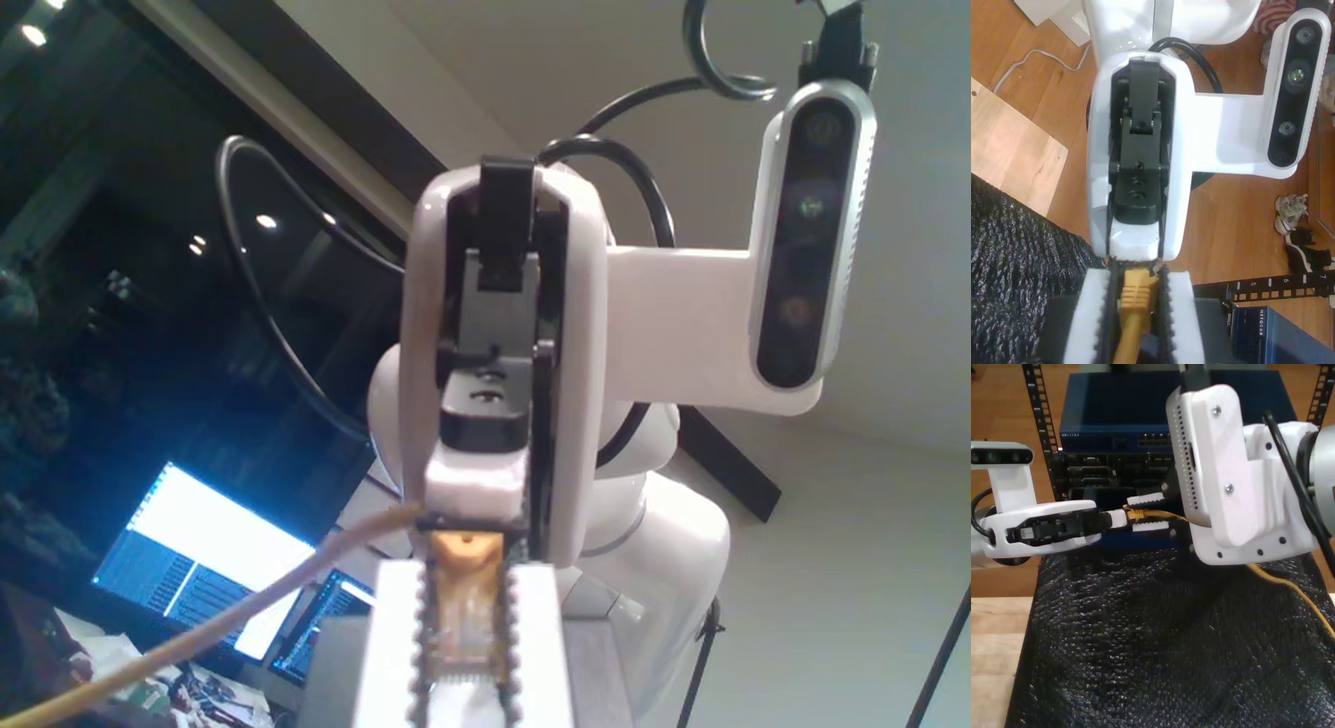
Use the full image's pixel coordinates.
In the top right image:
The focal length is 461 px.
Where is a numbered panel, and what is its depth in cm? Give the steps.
Position in the image: (1302, 286)
Opposite edges: (1286, 276), (1288, 298)
Size in pixels = √((1288 - 1286)² + (298 - 276)²) = 22 px
Physical size ≈ 2.7 cm
Depth = focal length · physical size / size in pixels = 461 · 2.7 / 22 = 56.6 cm
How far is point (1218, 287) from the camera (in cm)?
61.8
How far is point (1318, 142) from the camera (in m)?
3.227
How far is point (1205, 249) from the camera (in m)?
2.338
